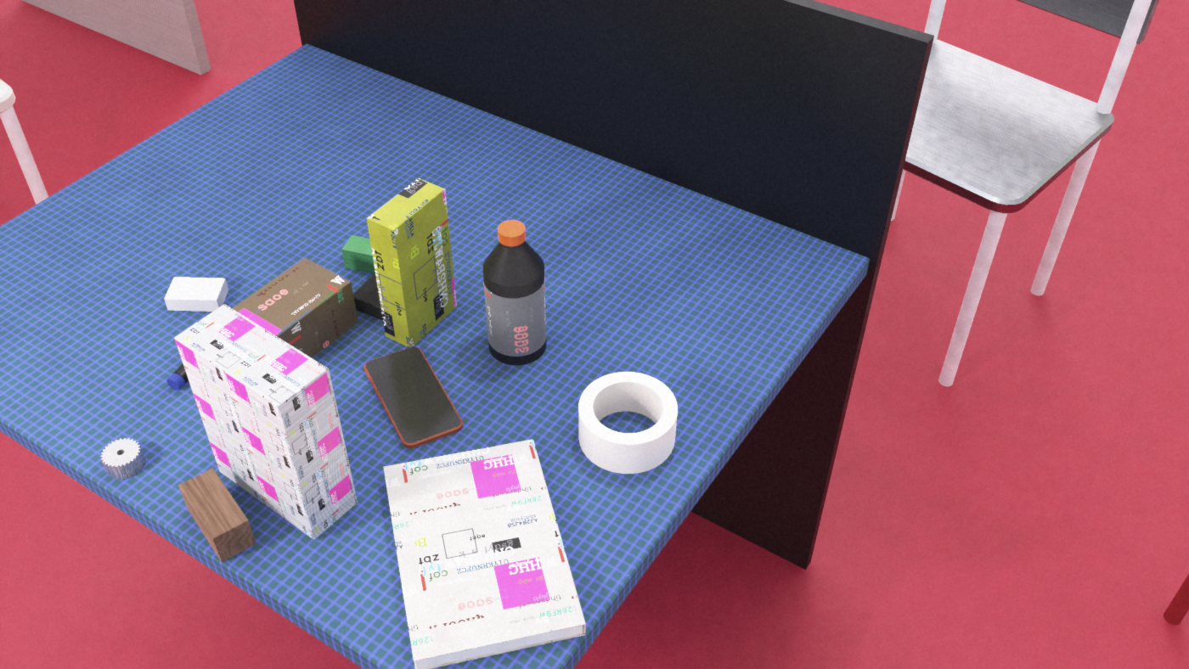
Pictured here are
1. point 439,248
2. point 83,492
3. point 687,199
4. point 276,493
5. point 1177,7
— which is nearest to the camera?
point 276,493

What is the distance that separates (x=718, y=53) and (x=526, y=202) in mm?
332

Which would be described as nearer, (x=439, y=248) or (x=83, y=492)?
(x=439, y=248)

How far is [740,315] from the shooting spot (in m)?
1.410

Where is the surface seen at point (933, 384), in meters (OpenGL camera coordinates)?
(0.679, -0.099, -2.286)

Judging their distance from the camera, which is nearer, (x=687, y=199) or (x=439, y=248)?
(x=439, y=248)

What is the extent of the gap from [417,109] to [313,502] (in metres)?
0.797

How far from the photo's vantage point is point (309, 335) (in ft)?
4.355

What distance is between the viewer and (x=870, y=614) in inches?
74.74

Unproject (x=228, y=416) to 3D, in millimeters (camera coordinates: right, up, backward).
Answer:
(-356, -80, -1113)

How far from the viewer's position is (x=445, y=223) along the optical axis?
4.338ft

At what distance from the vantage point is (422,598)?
1.088 m

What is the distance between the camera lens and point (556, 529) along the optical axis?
3.765ft

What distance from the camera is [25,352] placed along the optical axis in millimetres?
1352

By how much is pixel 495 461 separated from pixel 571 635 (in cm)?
21.6

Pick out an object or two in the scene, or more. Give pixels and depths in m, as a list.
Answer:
- phone (413, 397): 1.293 m
- book (480, 555): 1.124 m

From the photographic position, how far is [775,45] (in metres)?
1.382

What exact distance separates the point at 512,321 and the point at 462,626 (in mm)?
369
